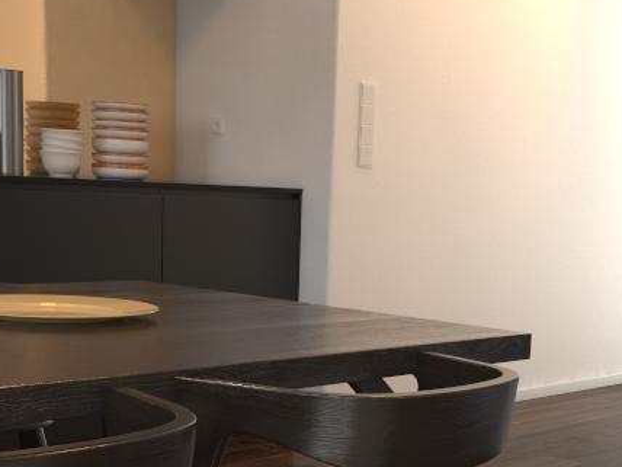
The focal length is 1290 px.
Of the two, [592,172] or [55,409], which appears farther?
[592,172]

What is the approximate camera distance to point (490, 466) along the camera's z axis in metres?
4.26

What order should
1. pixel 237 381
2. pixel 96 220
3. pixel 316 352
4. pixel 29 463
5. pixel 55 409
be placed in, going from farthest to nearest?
pixel 96 220
pixel 316 352
pixel 237 381
pixel 55 409
pixel 29 463

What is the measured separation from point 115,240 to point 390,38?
4.43 ft

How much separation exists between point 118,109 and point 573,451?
2018 millimetres

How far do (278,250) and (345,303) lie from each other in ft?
1.02

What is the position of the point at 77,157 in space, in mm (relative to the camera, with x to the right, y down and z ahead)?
(-796, -249, 4656)

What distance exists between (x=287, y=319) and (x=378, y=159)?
258cm

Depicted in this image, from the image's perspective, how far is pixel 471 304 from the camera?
5.34 metres

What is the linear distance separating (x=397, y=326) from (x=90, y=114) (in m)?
2.91

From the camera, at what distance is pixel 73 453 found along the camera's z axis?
1.23m

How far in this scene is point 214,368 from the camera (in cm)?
174

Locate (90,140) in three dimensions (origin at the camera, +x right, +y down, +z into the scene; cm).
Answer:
(-80, -33, 499)

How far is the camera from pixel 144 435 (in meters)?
1.30

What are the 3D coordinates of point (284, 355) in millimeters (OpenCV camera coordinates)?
(-39, 175, 1860)

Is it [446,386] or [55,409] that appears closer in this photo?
[55,409]

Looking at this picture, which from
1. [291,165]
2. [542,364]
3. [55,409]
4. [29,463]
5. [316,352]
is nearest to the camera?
[29,463]

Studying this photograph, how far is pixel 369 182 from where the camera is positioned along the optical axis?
484 centimetres

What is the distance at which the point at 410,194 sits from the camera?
5.01 m

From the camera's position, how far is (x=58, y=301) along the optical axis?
2.38 metres

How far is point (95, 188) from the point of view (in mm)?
4165

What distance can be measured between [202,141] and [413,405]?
3633 mm

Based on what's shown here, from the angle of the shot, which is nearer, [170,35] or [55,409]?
[55,409]
